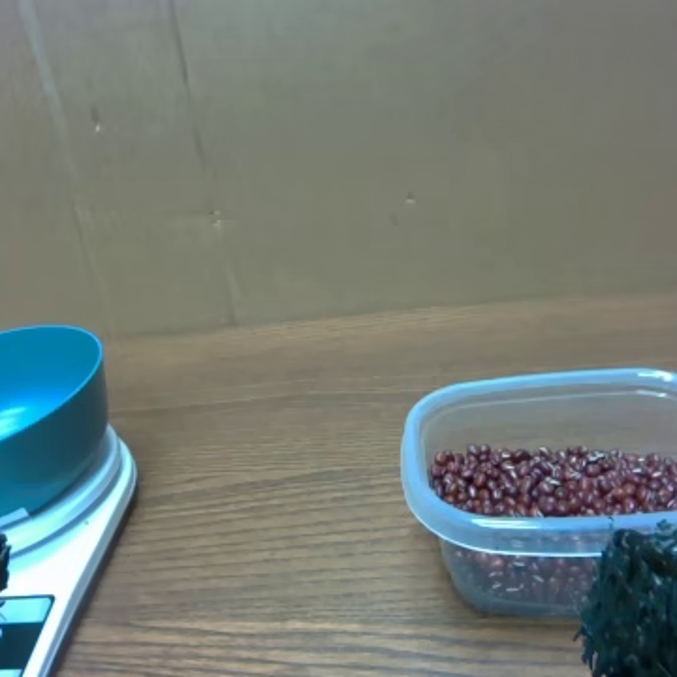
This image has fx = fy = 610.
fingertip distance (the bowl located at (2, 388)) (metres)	0.413
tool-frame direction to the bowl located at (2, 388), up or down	down
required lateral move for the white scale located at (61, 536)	left
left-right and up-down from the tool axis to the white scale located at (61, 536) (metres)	0.143 to the left, then 0.181 down
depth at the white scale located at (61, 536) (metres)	0.352
